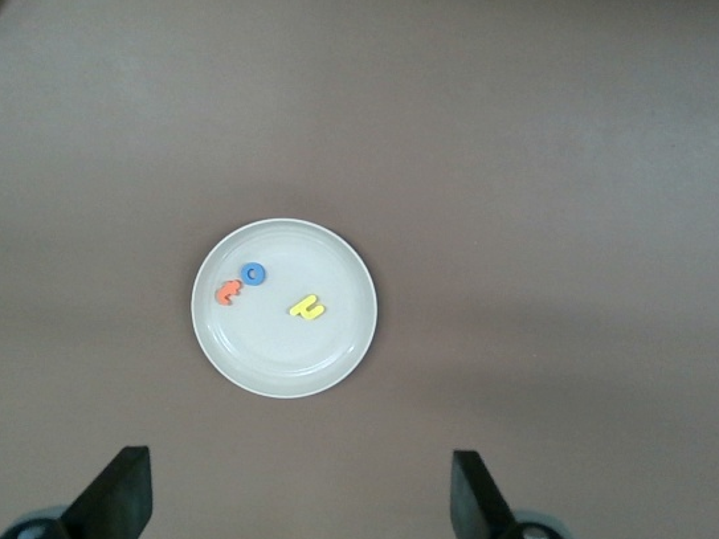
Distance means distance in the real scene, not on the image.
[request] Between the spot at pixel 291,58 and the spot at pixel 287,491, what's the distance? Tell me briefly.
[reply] It's about 49.0 centimeters.
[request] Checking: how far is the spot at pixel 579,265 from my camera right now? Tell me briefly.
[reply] Approximately 56.5 centimeters.
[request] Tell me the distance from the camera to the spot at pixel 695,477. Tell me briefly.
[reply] Somewhere near 60.9 centimeters.
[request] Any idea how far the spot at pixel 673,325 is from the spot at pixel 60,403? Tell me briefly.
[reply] 70.8 centimeters
